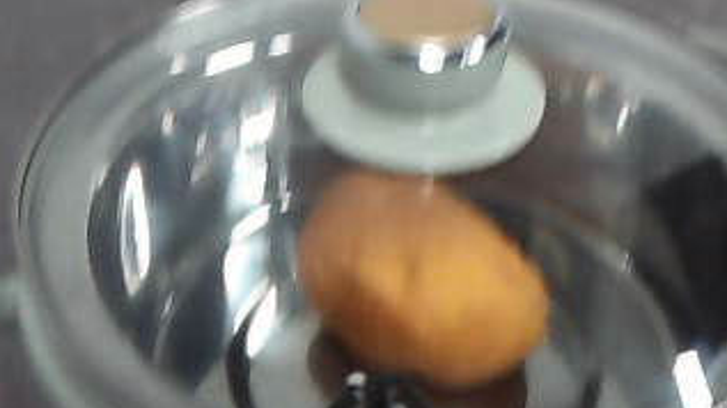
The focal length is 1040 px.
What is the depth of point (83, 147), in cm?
34.3
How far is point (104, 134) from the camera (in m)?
0.35
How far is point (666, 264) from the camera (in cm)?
37.9
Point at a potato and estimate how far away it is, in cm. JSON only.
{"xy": [423, 276], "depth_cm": 34.0}
